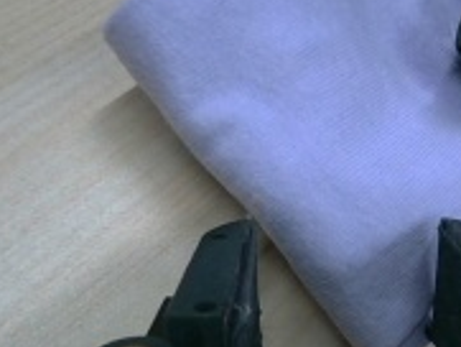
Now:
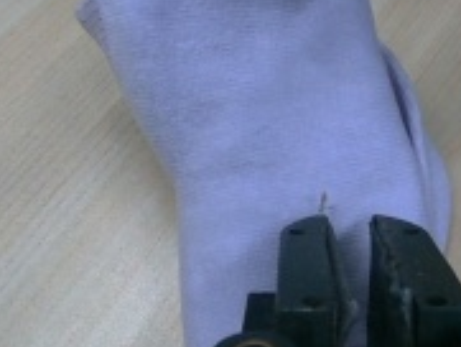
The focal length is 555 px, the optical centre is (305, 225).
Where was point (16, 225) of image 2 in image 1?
[79, 35]
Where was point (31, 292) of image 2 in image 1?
[86, 100]
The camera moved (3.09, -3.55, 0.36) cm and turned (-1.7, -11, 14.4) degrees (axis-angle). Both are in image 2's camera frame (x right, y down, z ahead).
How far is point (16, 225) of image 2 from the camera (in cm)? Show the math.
Same point in image 1: (79, 35)
Lens distortion: small
Corrected for the turn = (79, 35) rotated by (1.7, 11, -14.4) degrees = (154, 75)
Shift in y = 75 - 225 = -150 px
Pixels from centre = 75 - 225 = -150 px
Depth = (focal length * move down - pixels from centre * move ahead) / shift = (555 * (-3.55) - (-150) * 0.36) / (-150) = (-1970.25 - (-54)) / (-150) = -1916.25 / (-150) = 12.8 cm
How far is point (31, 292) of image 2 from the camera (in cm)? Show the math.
Same point in image 1: (86, 100)
Lens distortion: small
Corrected for the turn = (86, 100) rotated by (1.7, 11, -14.4) degrees = (176, 133)
Shift in y = 133 - 292 = -159 px
Pixels from centre = 133 - 225 = -92 px
Depth = (focal length * move down - pixels from centre * move ahead) / shift = (555 * (-3.55) - (-92) * 0.36) / (-159) = (-1970.25 - (-33.12)) / (-159) = -1937.13 / (-159) = 12.2 cm
